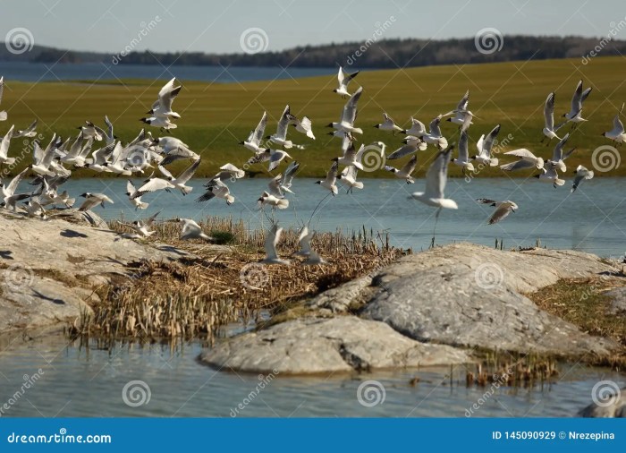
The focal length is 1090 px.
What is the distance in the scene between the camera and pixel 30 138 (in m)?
61.1

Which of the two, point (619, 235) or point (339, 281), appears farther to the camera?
point (619, 235)

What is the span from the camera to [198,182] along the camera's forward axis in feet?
178

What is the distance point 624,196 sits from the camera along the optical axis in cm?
4769

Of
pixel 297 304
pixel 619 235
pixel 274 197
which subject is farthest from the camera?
pixel 619 235

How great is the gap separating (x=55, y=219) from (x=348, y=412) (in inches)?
444

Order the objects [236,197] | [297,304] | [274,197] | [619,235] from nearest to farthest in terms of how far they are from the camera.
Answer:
[297,304] → [274,197] → [619,235] → [236,197]

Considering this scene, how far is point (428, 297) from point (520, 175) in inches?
1474

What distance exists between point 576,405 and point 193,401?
5366 mm

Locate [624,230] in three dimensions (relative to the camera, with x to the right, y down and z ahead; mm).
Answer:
(10912, 141, 38250)

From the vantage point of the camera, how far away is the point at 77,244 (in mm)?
22750

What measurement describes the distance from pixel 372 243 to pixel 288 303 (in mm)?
6536

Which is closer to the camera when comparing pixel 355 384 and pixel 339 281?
pixel 355 384

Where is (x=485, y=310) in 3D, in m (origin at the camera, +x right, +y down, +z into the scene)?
(2.78, 1.35, 17.64)

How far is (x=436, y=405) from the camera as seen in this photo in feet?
49.4

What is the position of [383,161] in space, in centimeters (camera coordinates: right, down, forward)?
(358, -330, 5566)

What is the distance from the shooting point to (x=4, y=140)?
26547mm

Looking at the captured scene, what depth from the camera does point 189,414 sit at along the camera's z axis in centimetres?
1512

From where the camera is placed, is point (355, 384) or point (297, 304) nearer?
point (355, 384)

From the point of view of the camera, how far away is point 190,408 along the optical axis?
15305mm

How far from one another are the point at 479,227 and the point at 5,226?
66.9 feet

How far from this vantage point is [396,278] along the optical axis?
18812mm

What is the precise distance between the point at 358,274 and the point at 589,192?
31206 millimetres
